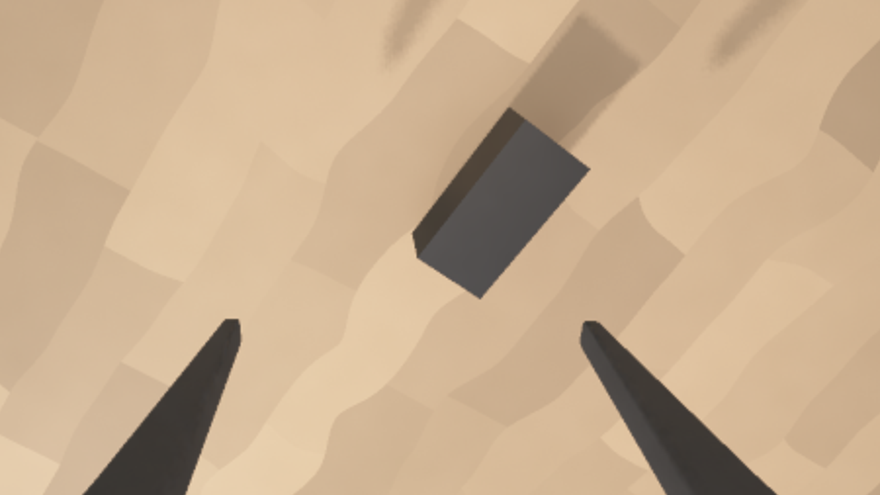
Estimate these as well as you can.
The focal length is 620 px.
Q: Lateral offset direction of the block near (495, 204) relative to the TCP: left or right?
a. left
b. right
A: b
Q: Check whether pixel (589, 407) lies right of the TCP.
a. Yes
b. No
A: a
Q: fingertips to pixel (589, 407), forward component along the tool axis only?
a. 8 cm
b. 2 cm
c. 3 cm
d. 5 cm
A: d
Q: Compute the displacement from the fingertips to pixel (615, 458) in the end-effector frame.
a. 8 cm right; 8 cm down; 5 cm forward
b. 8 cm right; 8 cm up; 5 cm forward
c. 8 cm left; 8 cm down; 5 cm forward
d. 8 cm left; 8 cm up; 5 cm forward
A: a
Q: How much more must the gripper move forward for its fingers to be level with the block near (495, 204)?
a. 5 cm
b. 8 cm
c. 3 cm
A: c
